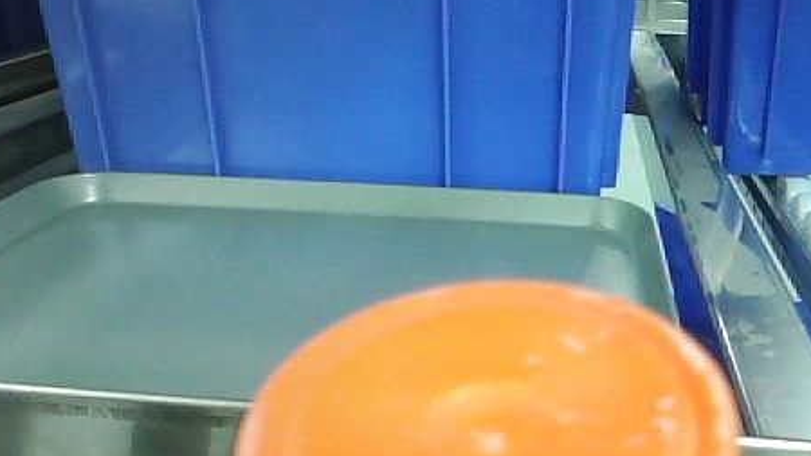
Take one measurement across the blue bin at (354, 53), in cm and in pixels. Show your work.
Actual span ≈ 31.7 cm
Opposite edges: (53, 53), (628, 53)
Span in pixels = 628 - 53 = 575 px
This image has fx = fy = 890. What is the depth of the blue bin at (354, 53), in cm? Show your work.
Distance from the camera = focal length · actual span / span in pixels = 890 · 31.7 / 575 = 49.1 cm
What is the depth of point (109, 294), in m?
0.41
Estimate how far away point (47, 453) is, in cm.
30.2
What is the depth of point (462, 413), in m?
0.08
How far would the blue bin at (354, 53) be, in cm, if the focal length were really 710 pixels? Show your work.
Distance from the camera = focal length · actual span / span in pixels = 710 · 31.7 / 575 = 39.1 cm
